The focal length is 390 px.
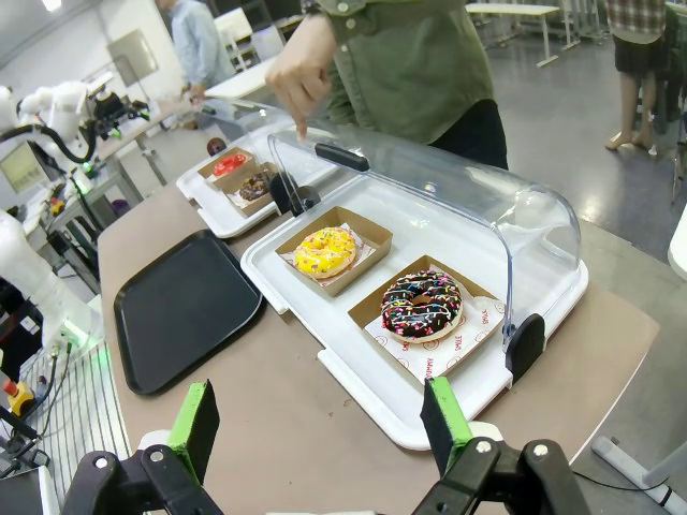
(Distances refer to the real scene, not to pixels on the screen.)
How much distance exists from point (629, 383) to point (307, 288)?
43.8 cm

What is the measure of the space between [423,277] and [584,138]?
2325mm

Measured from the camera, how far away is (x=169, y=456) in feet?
0.276

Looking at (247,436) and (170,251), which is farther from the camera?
(170,251)

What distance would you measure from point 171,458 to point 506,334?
1.048 ft

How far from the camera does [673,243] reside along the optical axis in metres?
0.399

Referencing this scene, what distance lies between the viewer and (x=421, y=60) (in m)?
0.617

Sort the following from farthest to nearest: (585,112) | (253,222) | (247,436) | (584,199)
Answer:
(585,112)
(584,199)
(253,222)
(247,436)

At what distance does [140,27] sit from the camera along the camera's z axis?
3.895 m

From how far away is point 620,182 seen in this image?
1.685 metres

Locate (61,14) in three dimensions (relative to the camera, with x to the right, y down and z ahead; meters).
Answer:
(-3.646, -3.242, 3.242)

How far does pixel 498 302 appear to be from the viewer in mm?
405

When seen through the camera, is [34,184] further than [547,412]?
Yes

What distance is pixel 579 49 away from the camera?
3319 mm

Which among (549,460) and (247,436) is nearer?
(549,460)

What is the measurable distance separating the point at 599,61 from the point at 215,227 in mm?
4139

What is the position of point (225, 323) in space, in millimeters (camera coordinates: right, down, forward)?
(-177, 87, 561)

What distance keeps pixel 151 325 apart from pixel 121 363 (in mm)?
87

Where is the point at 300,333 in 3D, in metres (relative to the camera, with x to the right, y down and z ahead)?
(-0.058, 0.090, 0.508)

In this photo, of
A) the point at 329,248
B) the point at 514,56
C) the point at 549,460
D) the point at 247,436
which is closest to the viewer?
the point at 549,460

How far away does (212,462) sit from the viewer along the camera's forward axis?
0.395m

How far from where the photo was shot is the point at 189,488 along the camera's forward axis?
0.074 meters

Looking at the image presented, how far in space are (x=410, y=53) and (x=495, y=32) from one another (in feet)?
14.406
